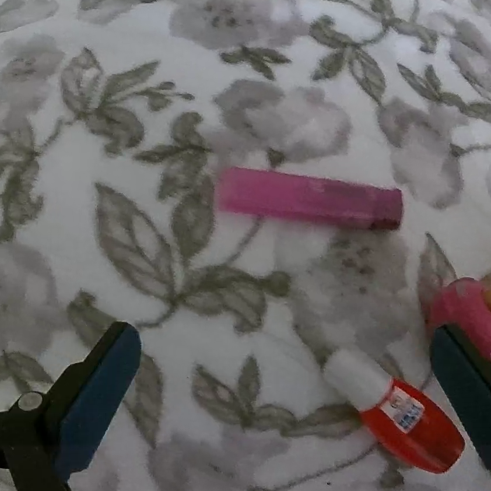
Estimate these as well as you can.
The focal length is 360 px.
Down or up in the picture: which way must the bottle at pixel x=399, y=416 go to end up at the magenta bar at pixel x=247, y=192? Up
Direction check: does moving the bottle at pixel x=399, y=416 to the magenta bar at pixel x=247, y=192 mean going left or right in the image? Left
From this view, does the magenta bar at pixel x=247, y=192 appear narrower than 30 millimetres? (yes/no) Yes
